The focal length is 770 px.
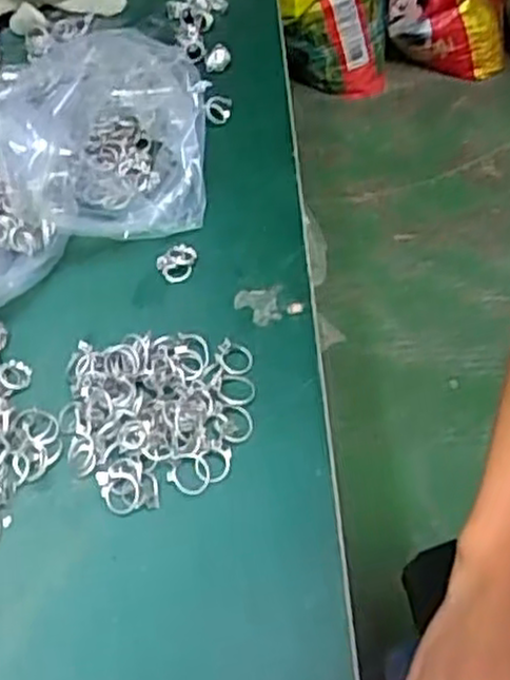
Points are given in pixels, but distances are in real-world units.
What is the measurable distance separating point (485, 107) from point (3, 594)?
5.175ft

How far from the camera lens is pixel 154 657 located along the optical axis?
15.99 inches

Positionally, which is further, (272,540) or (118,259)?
(118,259)

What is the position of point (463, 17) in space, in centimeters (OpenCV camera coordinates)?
(46.1, -71.4, 168.2)

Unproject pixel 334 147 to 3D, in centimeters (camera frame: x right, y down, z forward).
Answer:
(17.1, -41.5, 164.9)

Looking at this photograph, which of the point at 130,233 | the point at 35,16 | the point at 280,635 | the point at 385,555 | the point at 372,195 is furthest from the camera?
the point at 372,195

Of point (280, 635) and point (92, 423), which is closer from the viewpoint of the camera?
point (280, 635)

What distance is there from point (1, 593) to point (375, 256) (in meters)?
1.14

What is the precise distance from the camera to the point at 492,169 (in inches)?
62.71

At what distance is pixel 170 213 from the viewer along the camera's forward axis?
56.2 cm

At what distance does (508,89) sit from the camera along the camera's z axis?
5.737ft

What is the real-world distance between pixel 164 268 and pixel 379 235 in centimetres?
101.0

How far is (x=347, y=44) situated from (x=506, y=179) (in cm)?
46.4

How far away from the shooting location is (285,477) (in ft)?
1.48

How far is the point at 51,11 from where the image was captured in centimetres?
72.9

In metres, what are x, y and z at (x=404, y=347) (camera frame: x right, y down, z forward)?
(0.262, 0.012, 1.355)

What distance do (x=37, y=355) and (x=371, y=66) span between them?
1478 mm

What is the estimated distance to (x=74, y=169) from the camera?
578mm

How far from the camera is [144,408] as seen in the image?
0.48 m

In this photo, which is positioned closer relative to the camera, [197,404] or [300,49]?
[197,404]

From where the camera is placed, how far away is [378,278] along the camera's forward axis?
1.43 meters

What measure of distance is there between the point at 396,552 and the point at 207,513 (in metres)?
0.68

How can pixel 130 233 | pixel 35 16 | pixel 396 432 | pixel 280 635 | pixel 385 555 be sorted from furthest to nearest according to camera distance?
pixel 396 432
pixel 385 555
pixel 35 16
pixel 130 233
pixel 280 635
